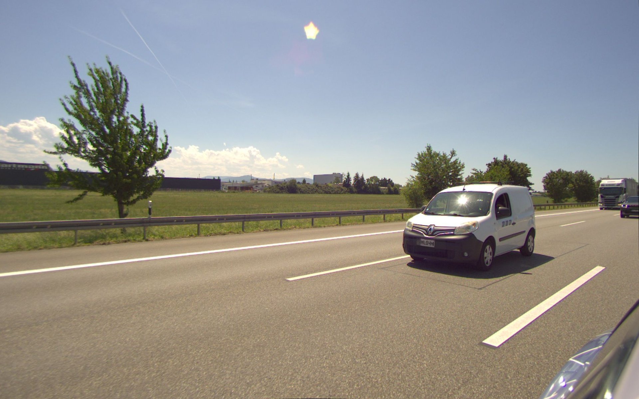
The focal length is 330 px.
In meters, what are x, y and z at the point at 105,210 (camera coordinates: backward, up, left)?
(-39.60, -1.69, 25.19)

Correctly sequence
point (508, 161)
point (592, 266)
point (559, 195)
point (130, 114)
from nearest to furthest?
1. point (592, 266)
2. point (130, 114)
3. point (508, 161)
4. point (559, 195)

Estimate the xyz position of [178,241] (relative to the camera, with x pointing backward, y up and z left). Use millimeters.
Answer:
(-10910, -1466, 4509)

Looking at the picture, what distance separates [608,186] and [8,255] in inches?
2343

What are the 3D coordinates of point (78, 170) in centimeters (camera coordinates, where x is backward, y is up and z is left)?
(-1474, 109, 1055)

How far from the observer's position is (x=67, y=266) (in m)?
7.36

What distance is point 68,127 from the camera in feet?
48.9

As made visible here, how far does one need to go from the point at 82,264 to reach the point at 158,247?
2.19 m

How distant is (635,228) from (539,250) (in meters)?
10.5

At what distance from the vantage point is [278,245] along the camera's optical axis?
10.1 meters

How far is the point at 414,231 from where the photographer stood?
7526 mm

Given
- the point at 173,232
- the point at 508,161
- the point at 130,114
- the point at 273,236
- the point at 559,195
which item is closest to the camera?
the point at 273,236

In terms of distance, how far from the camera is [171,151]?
17863mm

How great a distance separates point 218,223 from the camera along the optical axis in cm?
1565

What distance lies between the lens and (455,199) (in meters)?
9.05

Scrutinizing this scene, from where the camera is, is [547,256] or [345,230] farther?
[345,230]

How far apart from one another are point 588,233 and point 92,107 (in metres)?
22.2

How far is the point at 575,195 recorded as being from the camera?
2720 inches

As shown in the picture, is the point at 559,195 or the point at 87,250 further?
the point at 559,195

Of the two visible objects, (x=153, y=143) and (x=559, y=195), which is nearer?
(x=153, y=143)

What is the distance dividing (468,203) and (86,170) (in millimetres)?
14998

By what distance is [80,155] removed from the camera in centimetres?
1539

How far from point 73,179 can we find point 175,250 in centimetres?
894
